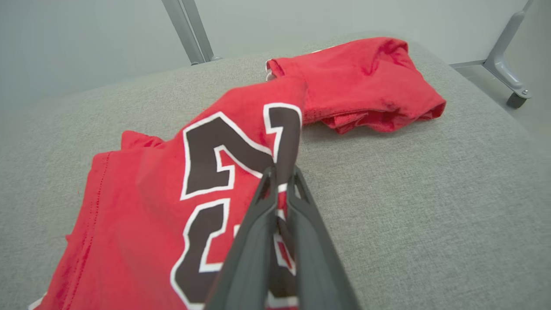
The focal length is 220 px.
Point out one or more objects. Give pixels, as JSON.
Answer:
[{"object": "number", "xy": [280, 172]}]

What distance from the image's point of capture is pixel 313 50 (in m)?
0.348

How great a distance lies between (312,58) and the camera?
24.3 cm

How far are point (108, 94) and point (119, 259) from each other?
0.313m

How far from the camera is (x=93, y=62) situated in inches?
23.35

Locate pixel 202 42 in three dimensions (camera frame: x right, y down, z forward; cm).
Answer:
(-20.8, -32.0, 60.7)

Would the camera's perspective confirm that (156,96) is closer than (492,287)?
No

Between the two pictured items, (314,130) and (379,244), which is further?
(314,130)

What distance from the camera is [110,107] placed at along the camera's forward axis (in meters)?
0.307

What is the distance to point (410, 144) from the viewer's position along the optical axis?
20.7cm

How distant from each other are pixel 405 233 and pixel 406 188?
0.039 meters

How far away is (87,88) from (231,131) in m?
0.794

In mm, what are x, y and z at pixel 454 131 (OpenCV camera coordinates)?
(180, -24, 213)

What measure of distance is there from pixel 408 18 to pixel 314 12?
28.5cm

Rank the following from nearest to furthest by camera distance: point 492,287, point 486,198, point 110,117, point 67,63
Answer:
point 492,287
point 486,198
point 110,117
point 67,63

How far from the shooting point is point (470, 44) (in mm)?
694

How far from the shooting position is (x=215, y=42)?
61.2 cm

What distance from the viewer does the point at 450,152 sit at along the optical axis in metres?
0.198
